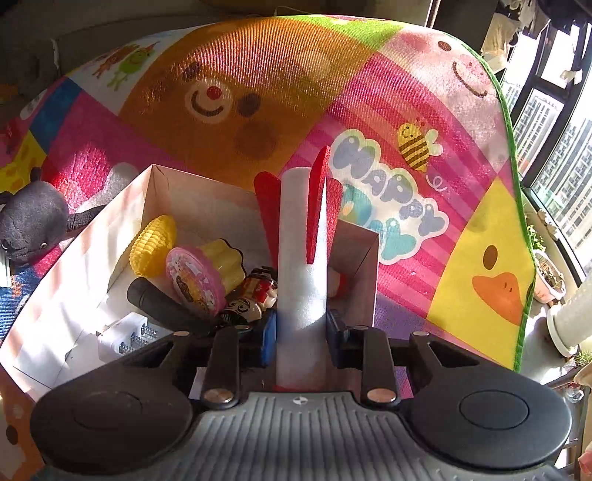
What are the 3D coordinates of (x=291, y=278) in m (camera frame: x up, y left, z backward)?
(-0.013, 0.003, -0.126)

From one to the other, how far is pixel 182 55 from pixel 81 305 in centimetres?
25.4

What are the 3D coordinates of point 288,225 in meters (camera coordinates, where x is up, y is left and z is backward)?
(0.011, 0.005, -0.125)

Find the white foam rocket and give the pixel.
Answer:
(303,281)

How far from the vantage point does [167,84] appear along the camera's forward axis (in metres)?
0.220

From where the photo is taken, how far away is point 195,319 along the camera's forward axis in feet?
0.565

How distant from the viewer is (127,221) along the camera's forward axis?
189 millimetres

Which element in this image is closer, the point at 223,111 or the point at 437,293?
the point at 223,111

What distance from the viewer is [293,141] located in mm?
232

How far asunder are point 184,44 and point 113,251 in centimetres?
22.6

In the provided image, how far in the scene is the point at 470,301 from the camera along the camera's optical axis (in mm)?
253

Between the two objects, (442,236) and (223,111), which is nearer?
(223,111)

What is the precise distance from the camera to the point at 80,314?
15.4 cm

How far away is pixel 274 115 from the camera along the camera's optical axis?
0.224 metres

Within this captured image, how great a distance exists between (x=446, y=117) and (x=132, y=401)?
305mm

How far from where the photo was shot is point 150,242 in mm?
195

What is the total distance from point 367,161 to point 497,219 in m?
0.182
